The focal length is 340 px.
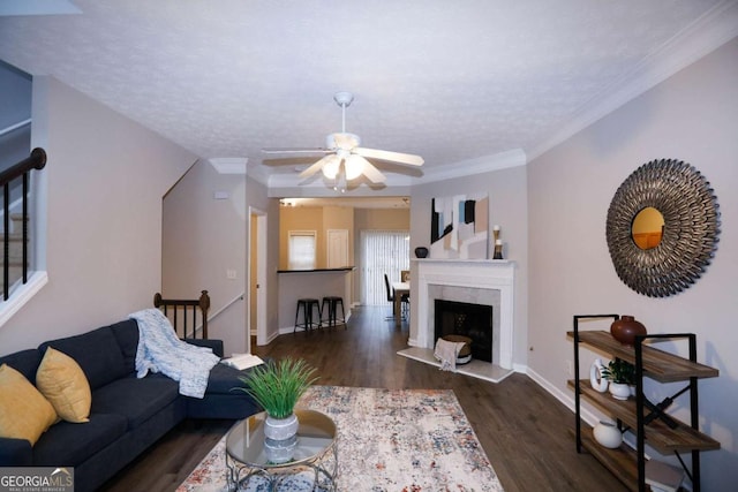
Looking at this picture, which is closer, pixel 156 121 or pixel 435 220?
pixel 156 121

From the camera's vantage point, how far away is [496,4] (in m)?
1.73

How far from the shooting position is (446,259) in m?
4.90

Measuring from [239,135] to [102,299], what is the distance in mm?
2036

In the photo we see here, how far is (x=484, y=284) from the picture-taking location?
15.0 ft

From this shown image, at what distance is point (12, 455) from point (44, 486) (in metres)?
0.31

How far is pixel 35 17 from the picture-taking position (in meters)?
1.88

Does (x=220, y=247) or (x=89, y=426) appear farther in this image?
(x=220, y=247)

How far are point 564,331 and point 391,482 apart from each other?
2.26m

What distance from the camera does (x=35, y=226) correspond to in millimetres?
2504

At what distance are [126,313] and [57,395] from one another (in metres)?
1.39

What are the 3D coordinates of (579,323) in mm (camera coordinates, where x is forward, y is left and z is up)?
(3164, -1949, -715)

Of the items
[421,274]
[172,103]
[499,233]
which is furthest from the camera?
[421,274]

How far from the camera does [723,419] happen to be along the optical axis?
1.83m

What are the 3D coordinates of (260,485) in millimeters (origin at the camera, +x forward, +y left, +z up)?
(2178, 695, -1529)

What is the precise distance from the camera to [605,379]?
93.6 inches

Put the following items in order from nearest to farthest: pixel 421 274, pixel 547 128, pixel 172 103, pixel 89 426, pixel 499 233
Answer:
pixel 89 426
pixel 172 103
pixel 547 128
pixel 499 233
pixel 421 274

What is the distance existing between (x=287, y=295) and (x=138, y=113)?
3859mm

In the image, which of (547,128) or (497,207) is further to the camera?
(497,207)

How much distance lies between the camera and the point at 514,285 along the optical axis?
4.34 meters

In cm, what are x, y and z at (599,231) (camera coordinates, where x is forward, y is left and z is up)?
(287, -193, 13)

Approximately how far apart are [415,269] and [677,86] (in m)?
3.78

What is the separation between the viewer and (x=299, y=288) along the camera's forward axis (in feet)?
21.2
